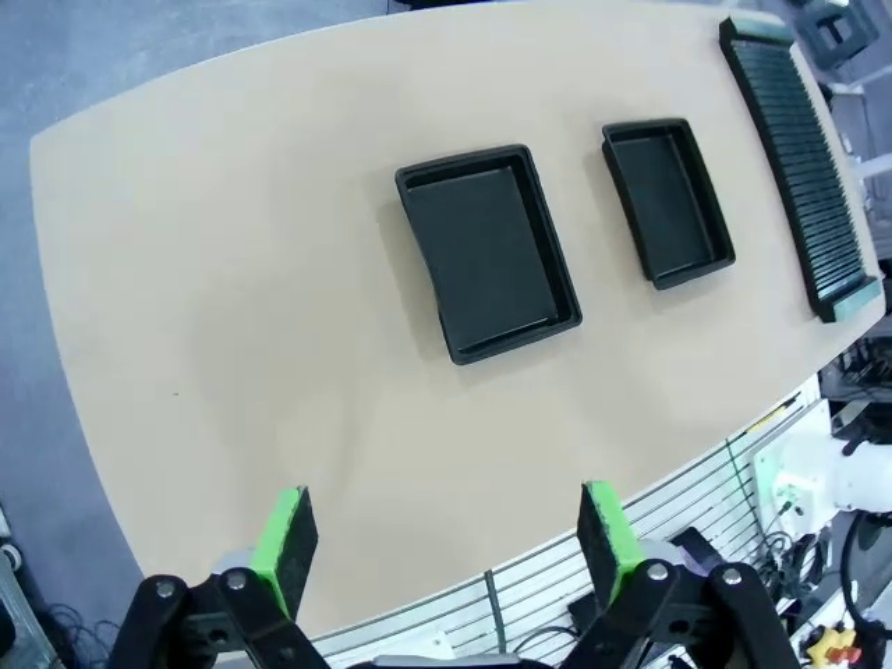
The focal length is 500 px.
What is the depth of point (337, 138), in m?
0.457
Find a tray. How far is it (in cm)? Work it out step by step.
Position in the image: (475, 205)
Endpoints: (459, 155), (519, 346)
Size in the image = √((519 − 459)² + (346 − 155)²) = 200 px
Real size ≈ 19.2 cm
Distance from the camera = focal length × real size ÷ size in the image = 500 × 19.2 ÷ 200 = 48.0 cm
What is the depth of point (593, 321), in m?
0.519
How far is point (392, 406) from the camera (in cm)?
46.4
